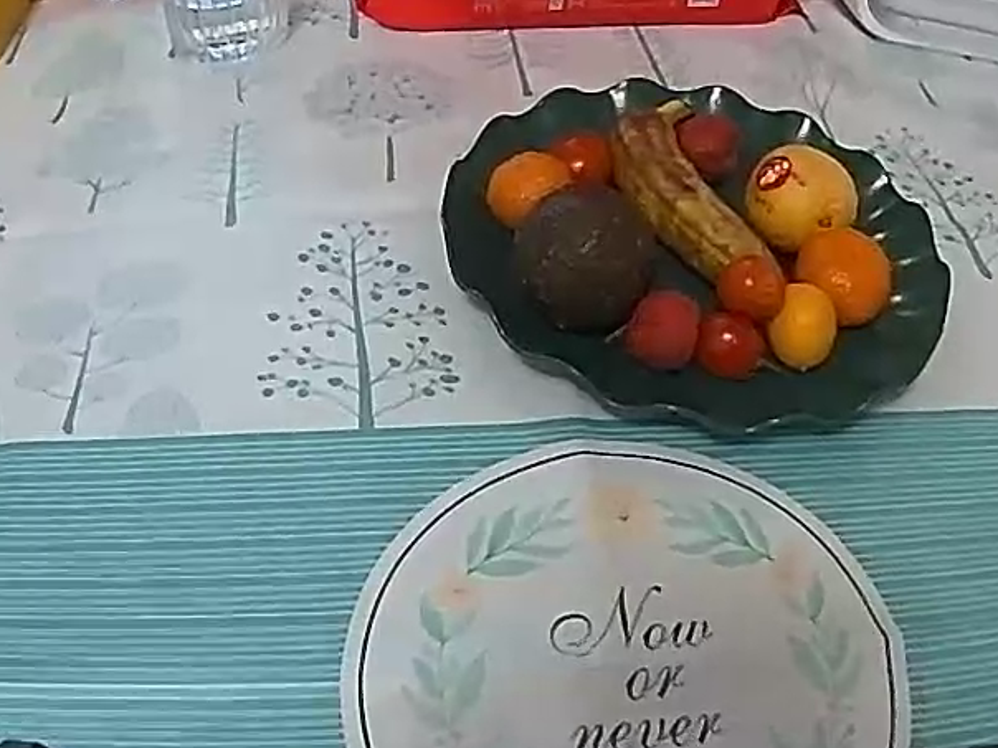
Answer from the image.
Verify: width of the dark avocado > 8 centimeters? nope
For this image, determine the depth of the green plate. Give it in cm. 42.6 centimeters
